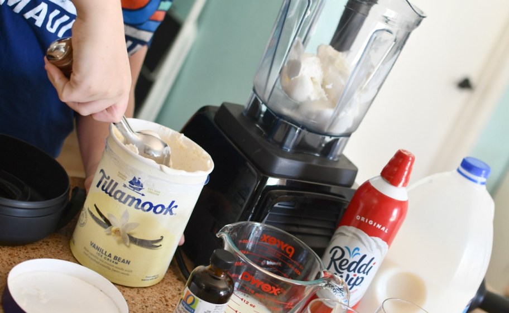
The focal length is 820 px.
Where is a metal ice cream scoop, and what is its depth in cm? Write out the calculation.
Pixel: (130, 136)
Opposite edges: (50, 45), (168, 165)
Span in the image = √((168 - 50)² + (165 - 45)²) = 168 px
Real span ≈ 18.6 cm
Depth = focal length × real span / span in the image = 820 × 18.6 / 168 = 90.8 cm
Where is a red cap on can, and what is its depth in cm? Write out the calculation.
Pixel: (399, 168)
Opposite edges: (390, 184), (408, 151)
Span in the image = √((408 - 390)² + (184 - 151)²) = 38 px
Real span ≈ 4.3 cm
Depth = focal length × real span / span in the image = 820 × 4.3 / 38 = 92.8 cm
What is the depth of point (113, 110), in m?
0.887
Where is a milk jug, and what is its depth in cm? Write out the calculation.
Pixel: (439, 242)
Opposite edges: (409, 299), (483, 162)
Span in the image = √((483 - 409)² + (299 - 162)²) = 156 px
Real span ≈ 18.7 cm
Depth = focal length × real span / span in the image = 820 × 18.7 / 156 = 98.3 cm
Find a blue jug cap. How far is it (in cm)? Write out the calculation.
Pixel: (474, 170)
Opposite edges: (461, 163), (488, 176)
Span in the image = √((488 - 461)² + (176 - 163)²) = 30 px
Real span ≈ 3.7 cm
Depth = focal length × real span / span in the image = 820 × 3.7 / 30 = 101.1 cm
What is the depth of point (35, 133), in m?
1.162
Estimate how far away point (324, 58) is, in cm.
100.8
